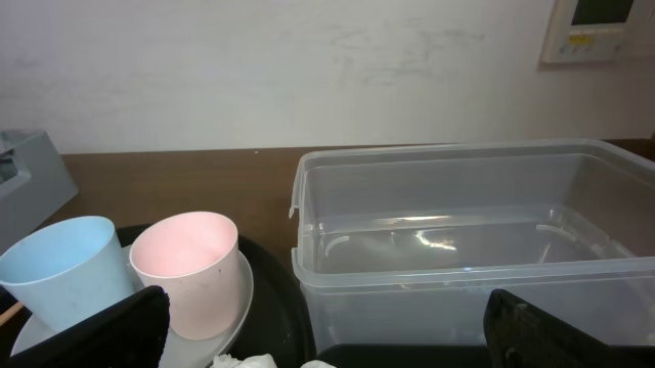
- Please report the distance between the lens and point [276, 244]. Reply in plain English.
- Seen from the camera, point [276, 244] lies at a depth of 38.6 cm.
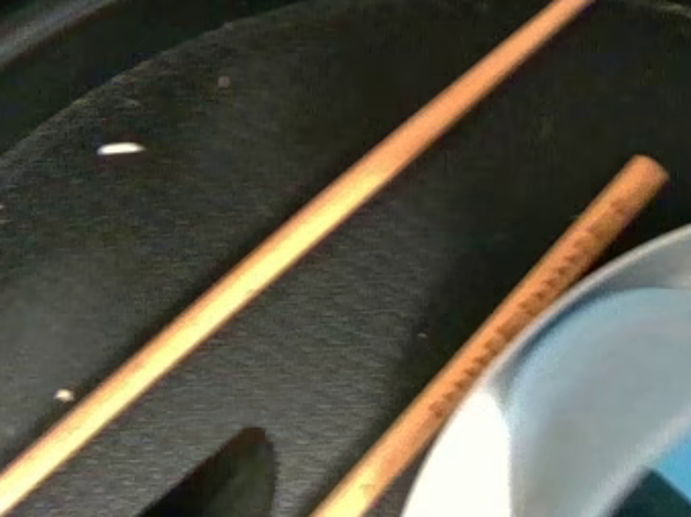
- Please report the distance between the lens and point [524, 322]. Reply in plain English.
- Seen from the camera, point [524, 322] lies at a depth of 14.6 cm.
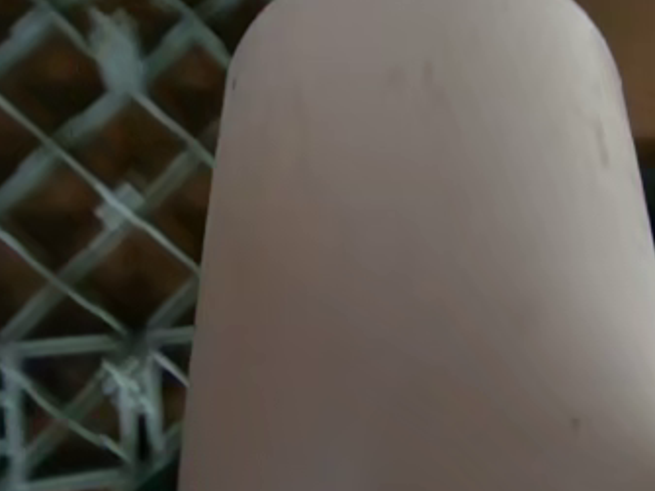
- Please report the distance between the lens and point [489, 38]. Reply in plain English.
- Seen from the camera, point [489, 38] lies at a depth of 8.4 cm.
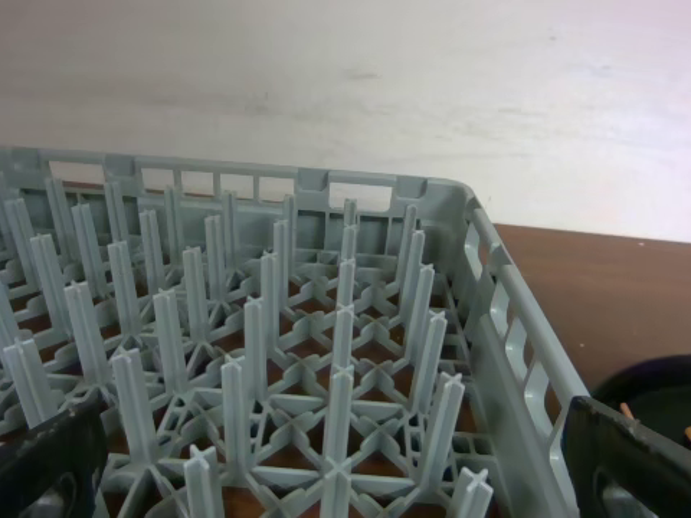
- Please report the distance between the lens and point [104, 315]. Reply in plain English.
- Seen from the camera, point [104, 315] lies at a depth of 36.9 cm.
